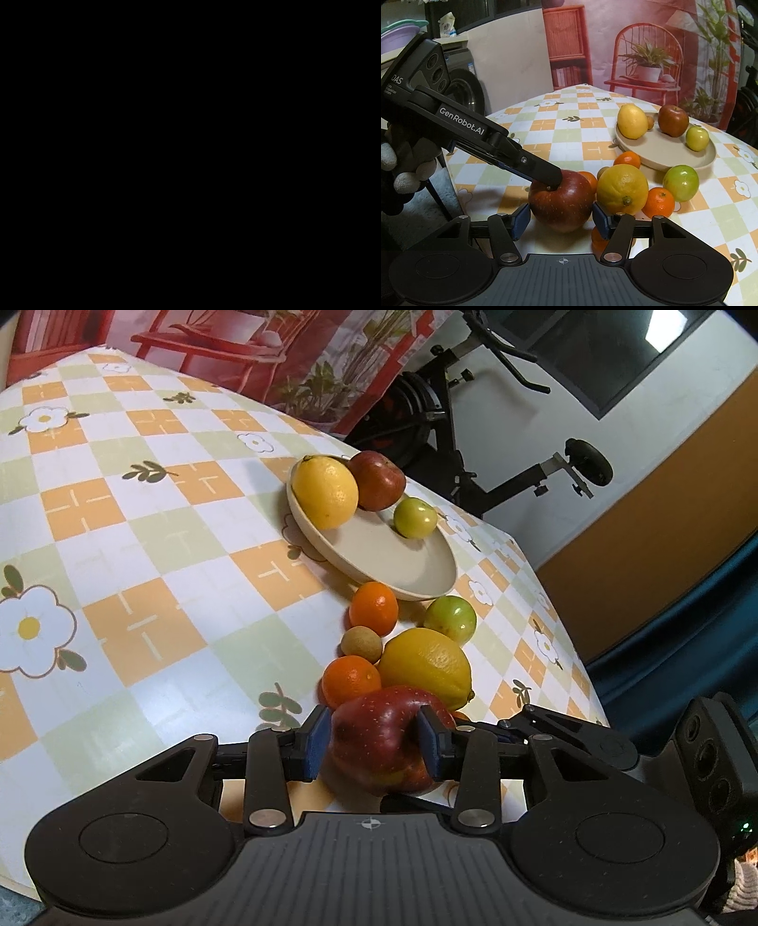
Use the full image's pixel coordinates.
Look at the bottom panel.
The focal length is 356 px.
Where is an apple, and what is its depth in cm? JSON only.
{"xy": [379, 744], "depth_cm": 14.5}
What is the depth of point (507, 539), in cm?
68.3
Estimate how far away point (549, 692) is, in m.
0.396
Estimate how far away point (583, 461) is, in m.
0.902
